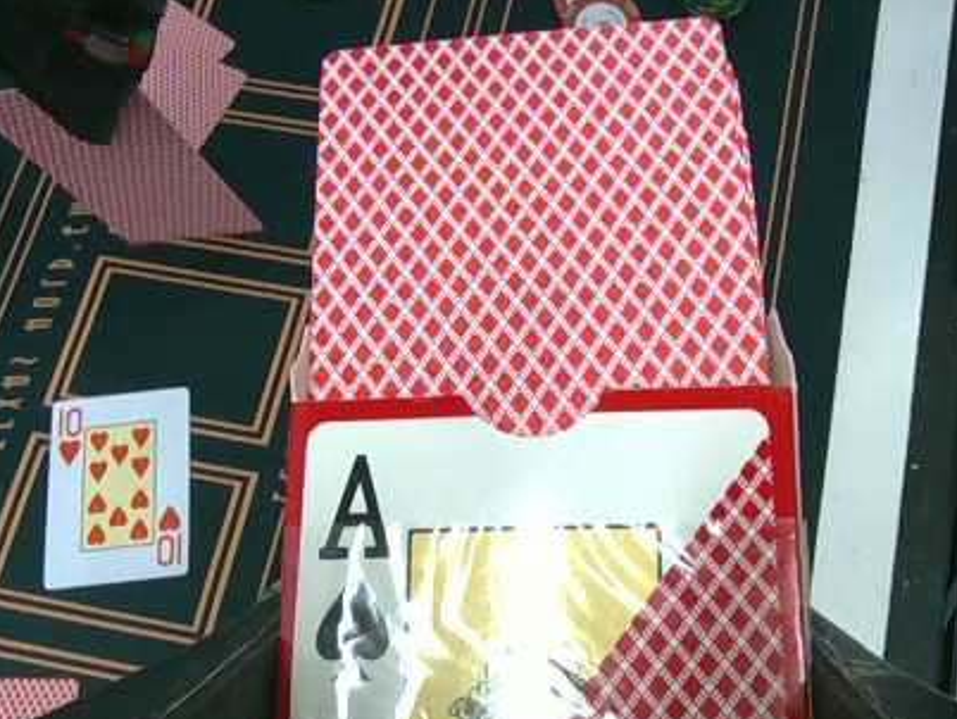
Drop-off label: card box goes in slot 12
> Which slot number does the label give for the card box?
The label gives slot 12 for the card box.
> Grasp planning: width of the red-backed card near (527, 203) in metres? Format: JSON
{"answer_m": 0.061}
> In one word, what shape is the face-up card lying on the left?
Rectangular
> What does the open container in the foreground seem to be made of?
Thin printed cardboard
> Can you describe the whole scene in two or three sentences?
A box of playing cards with a red diamond-patterned deck sticking out of it is in the foreground, over a dark green surface printed with tan lines. A ten of hearts lies face up to the left, and a few face-down cards are near the upper left. Parts of round chips show at the top edge.
